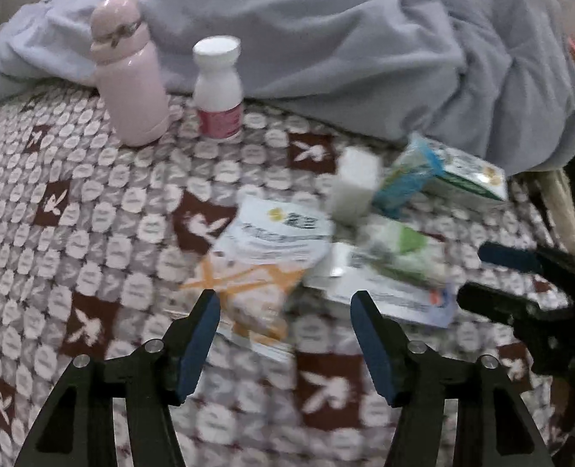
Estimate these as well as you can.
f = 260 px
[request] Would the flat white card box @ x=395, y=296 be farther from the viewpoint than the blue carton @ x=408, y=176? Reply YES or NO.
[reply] NO
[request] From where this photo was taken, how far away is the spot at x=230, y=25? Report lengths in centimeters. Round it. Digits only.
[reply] 21
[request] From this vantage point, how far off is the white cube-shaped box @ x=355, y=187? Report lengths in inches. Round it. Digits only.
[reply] 7
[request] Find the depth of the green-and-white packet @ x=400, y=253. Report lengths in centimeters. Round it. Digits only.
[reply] 18
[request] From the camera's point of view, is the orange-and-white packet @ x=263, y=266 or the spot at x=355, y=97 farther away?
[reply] spot at x=355, y=97
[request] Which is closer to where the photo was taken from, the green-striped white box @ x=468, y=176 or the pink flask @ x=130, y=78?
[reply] pink flask
